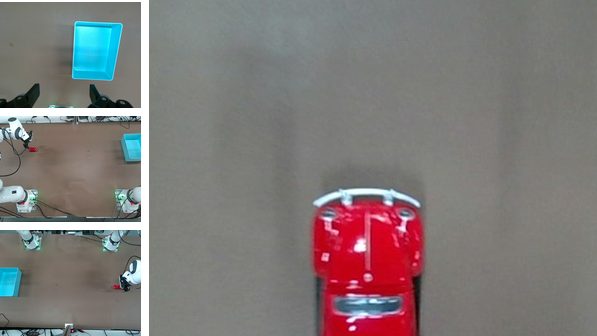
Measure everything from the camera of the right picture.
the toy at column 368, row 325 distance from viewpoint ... 189 mm
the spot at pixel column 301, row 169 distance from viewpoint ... 219 mm
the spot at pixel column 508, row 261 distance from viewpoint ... 224 mm
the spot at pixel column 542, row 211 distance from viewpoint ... 224 mm
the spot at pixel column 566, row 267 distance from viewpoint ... 225 mm
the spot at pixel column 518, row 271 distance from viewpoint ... 224 mm
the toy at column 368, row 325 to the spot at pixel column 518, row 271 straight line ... 75 mm
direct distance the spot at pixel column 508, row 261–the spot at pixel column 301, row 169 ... 96 mm
